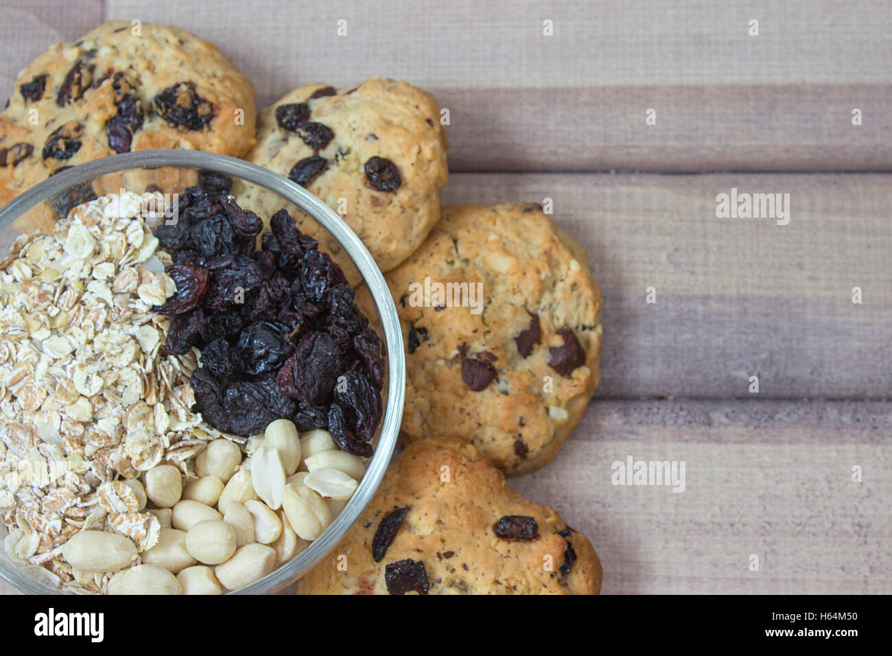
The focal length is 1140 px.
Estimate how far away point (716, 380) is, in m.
0.34
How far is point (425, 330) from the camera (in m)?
0.31
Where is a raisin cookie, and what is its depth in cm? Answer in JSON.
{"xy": [455, 534], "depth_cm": 29.2}
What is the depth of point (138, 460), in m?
0.27
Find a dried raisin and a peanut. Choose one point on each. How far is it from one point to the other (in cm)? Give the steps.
Dried raisin: pixel (387, 532), depth: about 29.2 cm
Peanut: pixel (98, 552), depth: about 26.7 cm
Difference across the image: about 6.6 cm
Depth difference = 29.2 - 26.7 = 2.5 cm
Straight-line distance = sqrt(difference across the image^2 + depth difference^2) = sqrt(6.6^2 + 2.5^2) = 7.1 cm
